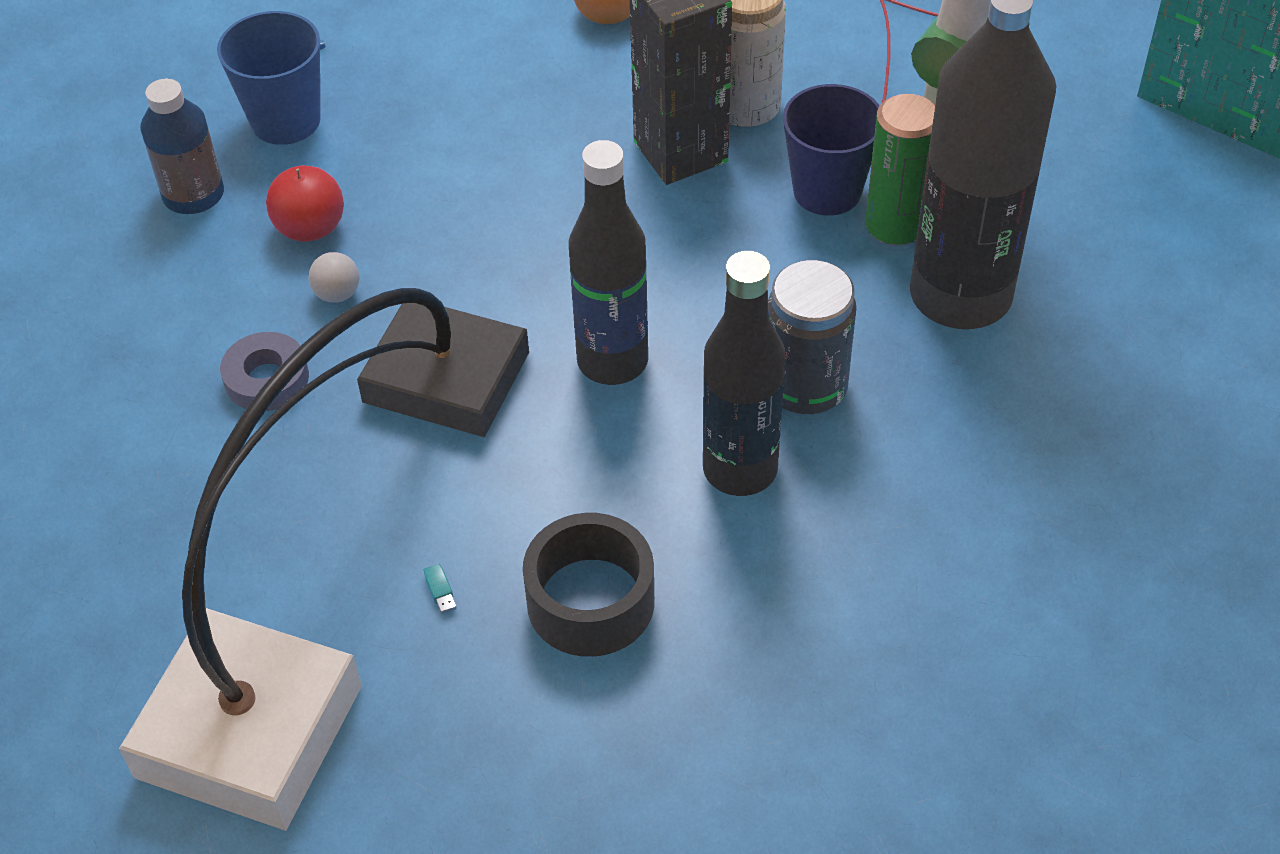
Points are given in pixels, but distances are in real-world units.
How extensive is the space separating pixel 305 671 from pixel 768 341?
1.328 feet

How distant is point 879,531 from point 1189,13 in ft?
1.872

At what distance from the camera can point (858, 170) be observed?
1598mm

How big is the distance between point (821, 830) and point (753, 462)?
0.957 ft

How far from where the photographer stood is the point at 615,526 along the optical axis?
138.3 cm

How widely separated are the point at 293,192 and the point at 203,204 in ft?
0.372

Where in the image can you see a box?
(681, 84)

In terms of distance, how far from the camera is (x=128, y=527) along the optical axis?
1450 millimetres

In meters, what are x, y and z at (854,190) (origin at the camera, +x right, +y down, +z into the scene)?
(0.188, -0.207, 1.623)

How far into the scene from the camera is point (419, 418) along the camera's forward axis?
1508 mm

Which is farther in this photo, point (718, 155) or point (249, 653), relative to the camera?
point (718, 155)

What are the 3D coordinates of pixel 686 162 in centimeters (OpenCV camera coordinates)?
(4.2, -23.7, 166.1)

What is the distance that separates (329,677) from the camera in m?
1.308

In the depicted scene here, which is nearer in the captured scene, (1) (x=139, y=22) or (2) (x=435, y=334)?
(2) (x=435, y=334)

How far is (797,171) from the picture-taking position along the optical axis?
63.50 inches

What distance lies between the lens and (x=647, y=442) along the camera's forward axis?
1492mm

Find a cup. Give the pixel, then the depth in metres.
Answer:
(269, 53), 1.715 metres

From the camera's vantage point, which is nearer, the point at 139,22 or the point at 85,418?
the point at 85,418

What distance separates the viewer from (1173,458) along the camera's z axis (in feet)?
4.827
